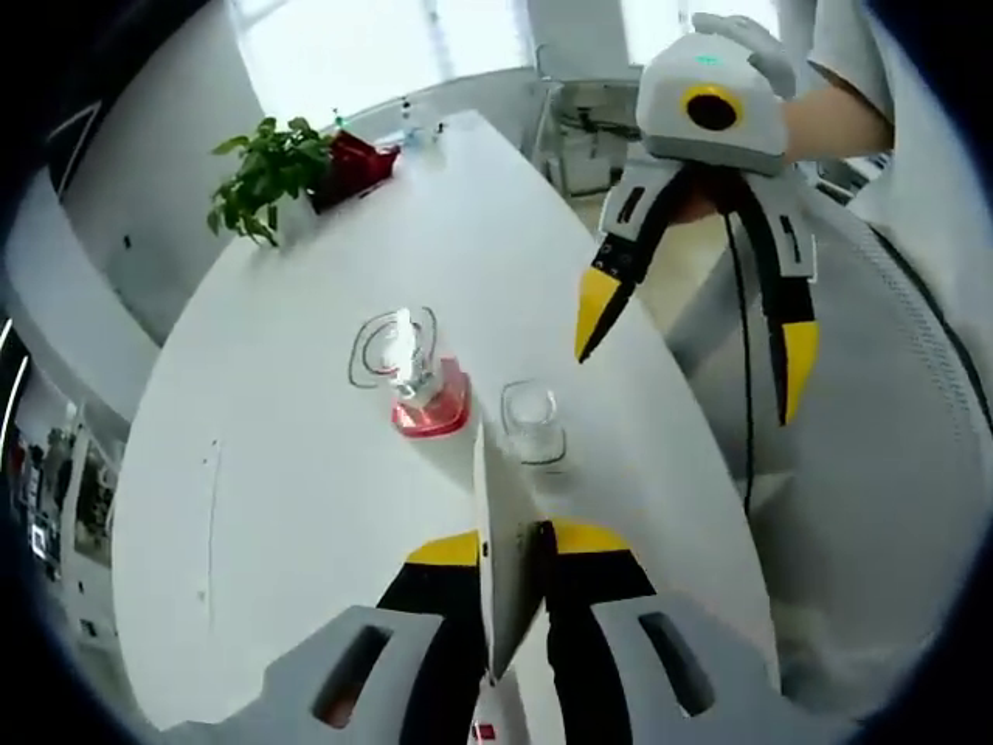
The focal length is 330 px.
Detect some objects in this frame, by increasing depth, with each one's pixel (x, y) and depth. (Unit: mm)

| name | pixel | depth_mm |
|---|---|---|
| clear bottle | [433, 408] | 146 |
| clear glass cup | [532, 427] | 148 |
| green potted plant | [276, 173] | 507 |
| clear bottle | [411, 126] | 972 |

